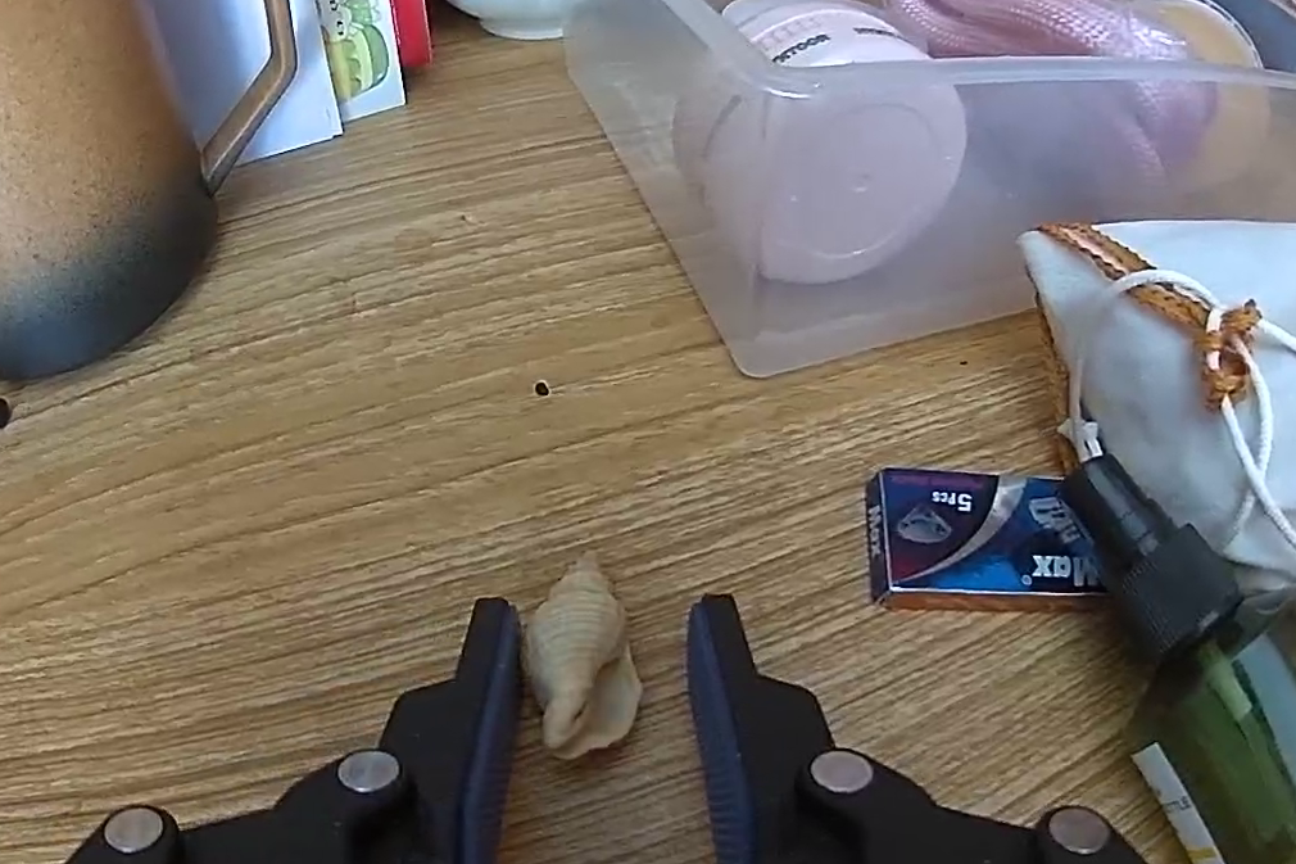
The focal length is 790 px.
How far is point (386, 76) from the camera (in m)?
0.234
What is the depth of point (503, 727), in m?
0.094
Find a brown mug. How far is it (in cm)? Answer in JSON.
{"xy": [8, 159], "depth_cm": 12.2}
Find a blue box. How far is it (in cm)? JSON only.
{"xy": [970, 538], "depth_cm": 13.2}
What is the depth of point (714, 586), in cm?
13.6
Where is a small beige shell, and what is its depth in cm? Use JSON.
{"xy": [585, 681], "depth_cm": 11.2}
